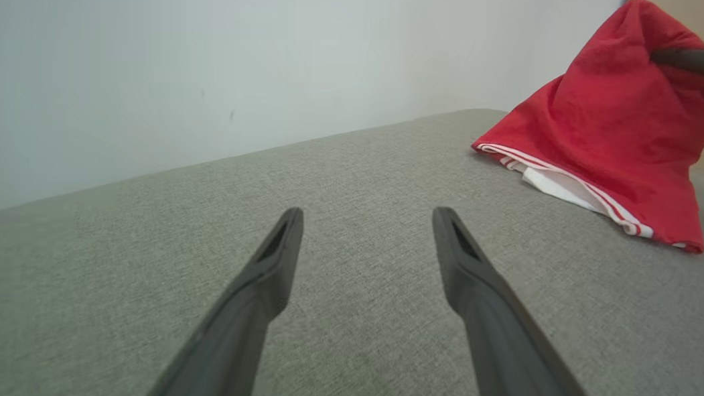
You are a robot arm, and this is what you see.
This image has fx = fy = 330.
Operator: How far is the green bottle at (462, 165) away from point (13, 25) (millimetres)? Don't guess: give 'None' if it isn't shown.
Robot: None
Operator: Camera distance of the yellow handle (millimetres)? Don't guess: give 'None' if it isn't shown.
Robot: None
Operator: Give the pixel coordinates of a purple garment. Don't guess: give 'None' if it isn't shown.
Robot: None
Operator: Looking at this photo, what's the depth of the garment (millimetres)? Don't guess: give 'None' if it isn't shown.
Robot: Measured from the camera, the garment is 297mm away.
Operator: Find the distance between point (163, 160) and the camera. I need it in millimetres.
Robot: Point (163, 160) sits 452mm from the camera.
